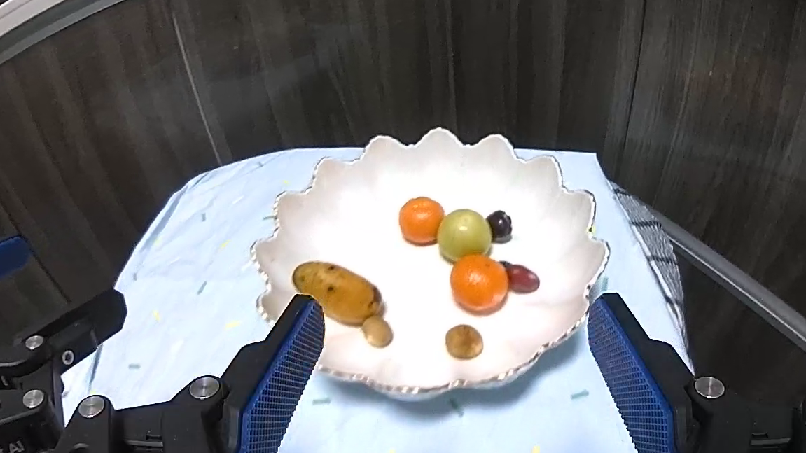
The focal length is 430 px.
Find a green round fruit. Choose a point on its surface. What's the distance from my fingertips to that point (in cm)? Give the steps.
Where the fingertips would meet: pixel (458, 303), depth ≈ 12.9 cm
Green round fruit: pixel (463, 234), depth ≈ 36.6 cm
Forward = object depth - fingertip depth = 36.6 - 12.9 = 23.7 cm
Right of the fingertips ≈ 0.7 cm
Down from the fingertips ≈ 0.6 cm
Total distance = √(forward² + right² + down²) = √(23.7² + 0.7² + 0.6²) = 23.7 cm
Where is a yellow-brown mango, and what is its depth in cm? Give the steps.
Position in the image: (337, 293)
Edge pixels: (293, 271), (381, 315)
Size in pixels = √((381 - 293)² + (315 - 271)²) = 98 px
Real size ≈ 7.7 cm
Distance from the camera = focal length · real size / size in pixels = 430 · 7.7 / 98 = 33.8 cm
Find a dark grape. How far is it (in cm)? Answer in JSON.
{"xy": [498, 225], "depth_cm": 39.5}
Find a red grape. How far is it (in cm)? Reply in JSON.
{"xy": [524, 277], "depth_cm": 34.5}
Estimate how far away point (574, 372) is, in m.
0.297
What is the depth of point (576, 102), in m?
0.550
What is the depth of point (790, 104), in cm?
30.0
